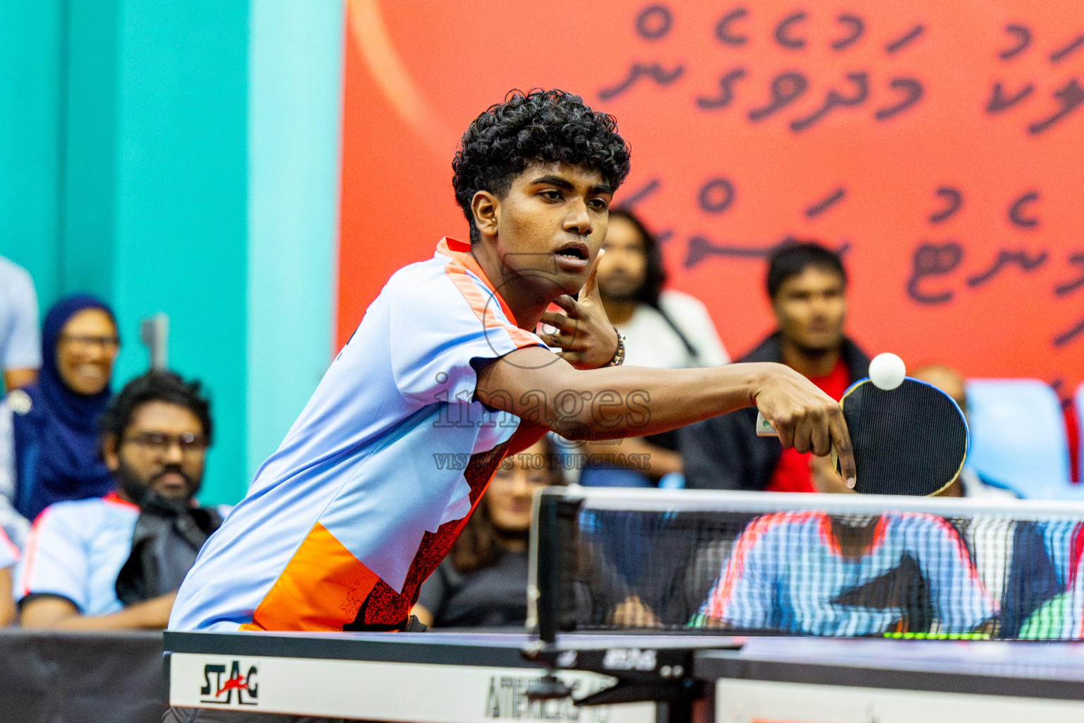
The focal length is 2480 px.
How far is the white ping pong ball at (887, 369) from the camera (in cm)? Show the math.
Edge pixels: (887, 352), (887, 390)
True span ≈ 6.5 cm
Span in pixels = 390 − 352 = 38 px
Distance from the camera = focal length × true span / span in pixels = 2480 × 6.5 / 38 = 424.2 cm
